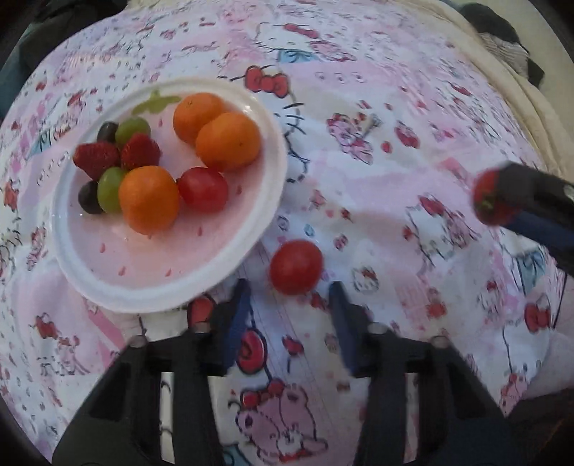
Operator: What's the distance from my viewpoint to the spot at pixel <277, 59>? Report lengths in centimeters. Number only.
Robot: 18.2
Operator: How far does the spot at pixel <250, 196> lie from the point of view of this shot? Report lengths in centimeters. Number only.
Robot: 14.1
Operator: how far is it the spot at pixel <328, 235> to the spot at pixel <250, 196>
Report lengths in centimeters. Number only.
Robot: 5.7
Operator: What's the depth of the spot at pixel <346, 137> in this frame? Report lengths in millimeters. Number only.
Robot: 168
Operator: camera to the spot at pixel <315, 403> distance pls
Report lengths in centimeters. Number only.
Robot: 9.9
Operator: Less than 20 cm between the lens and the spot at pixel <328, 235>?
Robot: Yes.
